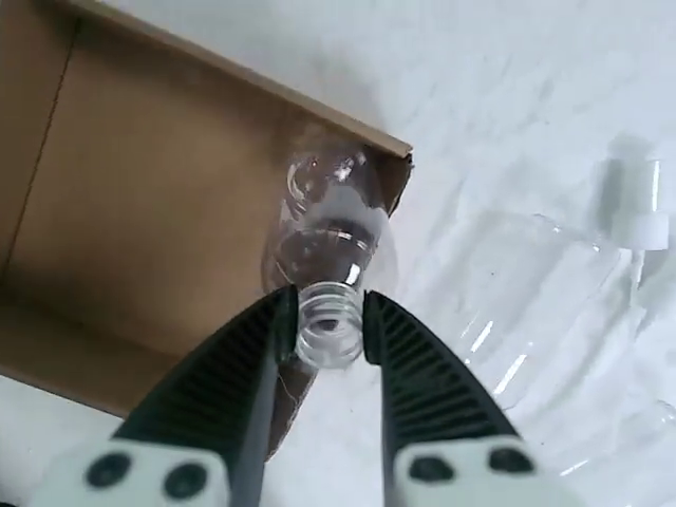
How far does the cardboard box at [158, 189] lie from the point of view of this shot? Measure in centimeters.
approximately 23.0 cm

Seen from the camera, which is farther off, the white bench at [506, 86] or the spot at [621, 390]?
the spot at [621, 390]

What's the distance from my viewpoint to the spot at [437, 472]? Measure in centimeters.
approximately 7.6 cm

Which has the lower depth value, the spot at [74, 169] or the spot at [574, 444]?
the spot at [74, 169]

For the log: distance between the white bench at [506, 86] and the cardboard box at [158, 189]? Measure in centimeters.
approximately 17.1 cm

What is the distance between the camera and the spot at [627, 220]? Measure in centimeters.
approximately 23.5 cm

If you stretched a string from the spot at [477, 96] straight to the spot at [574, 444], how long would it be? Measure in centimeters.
approximately 19.4 cm

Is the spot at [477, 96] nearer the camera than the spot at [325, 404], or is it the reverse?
the spot at [477, 96]

